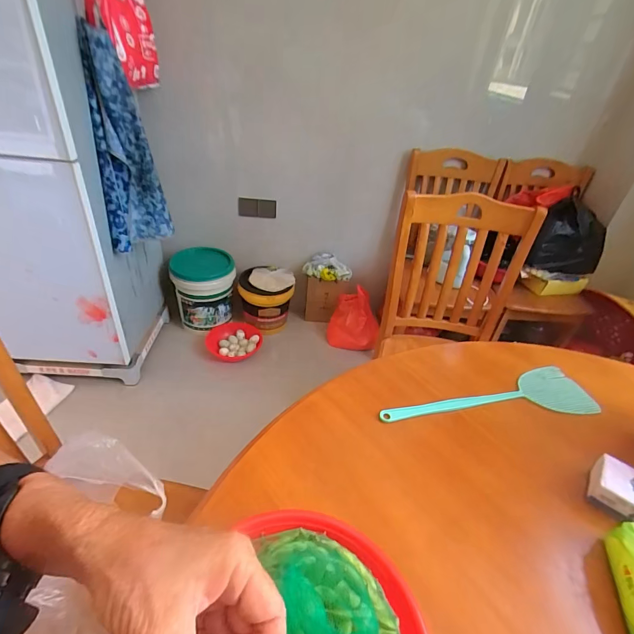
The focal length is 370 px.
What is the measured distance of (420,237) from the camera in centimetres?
116.7

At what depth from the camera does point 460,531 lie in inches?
18.53

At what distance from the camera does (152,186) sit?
1.266 m

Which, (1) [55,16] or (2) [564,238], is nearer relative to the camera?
(1) [55,16]

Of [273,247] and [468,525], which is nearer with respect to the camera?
[468,525]

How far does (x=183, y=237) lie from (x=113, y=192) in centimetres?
75.2

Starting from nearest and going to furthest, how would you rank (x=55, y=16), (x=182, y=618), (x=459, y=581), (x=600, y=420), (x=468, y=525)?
1. (x=182, y=618)
2. (x=459, y=581)
3. (x=468, y=525)
4. (x=600, y=420)
5. (x=55, y=16)

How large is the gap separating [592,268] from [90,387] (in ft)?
7.258

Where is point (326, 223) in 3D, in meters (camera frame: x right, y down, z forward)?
(0.045, -0.467, 1.859)

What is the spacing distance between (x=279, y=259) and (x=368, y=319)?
0.570 m

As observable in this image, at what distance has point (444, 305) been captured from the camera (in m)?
1.472

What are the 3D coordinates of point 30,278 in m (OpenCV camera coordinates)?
(-0.919, -0.123, 1.191)

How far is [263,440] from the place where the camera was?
0.536 metres

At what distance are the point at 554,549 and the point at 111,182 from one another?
137.7 centimetres

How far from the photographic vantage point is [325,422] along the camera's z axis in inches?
22.64

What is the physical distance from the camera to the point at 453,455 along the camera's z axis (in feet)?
1.835

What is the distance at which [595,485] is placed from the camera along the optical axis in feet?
1.635

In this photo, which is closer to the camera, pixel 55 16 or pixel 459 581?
pixel 459 581

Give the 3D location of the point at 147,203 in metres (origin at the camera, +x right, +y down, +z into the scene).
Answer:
(-0.594, -0.396, 1.303)

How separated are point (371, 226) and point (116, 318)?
125.6 cm

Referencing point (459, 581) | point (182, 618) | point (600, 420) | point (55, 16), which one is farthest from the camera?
point (55, 16)

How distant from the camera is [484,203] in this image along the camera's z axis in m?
1.103

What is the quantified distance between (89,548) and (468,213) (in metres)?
1.182
